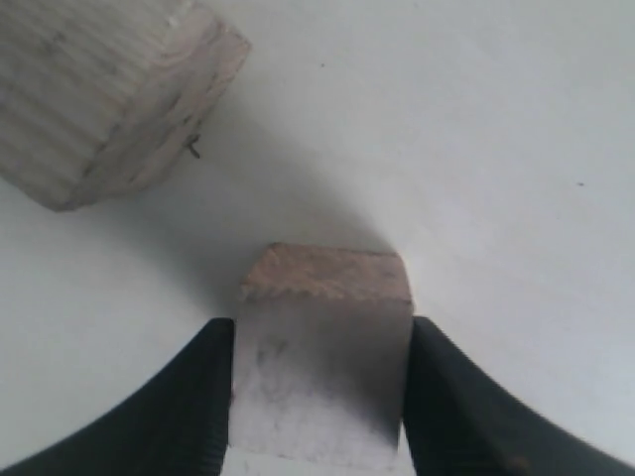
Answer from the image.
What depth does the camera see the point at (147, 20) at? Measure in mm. 85 millimetres or so.
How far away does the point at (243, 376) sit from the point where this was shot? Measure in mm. Approximately 109 millimetres.
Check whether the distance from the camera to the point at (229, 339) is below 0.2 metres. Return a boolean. true
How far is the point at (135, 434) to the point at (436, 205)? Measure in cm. 9.5 centimetres or so.
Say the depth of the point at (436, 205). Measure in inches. I'd say 5.3 inches.
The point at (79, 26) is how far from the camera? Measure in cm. It's 8.6 centimetres away.
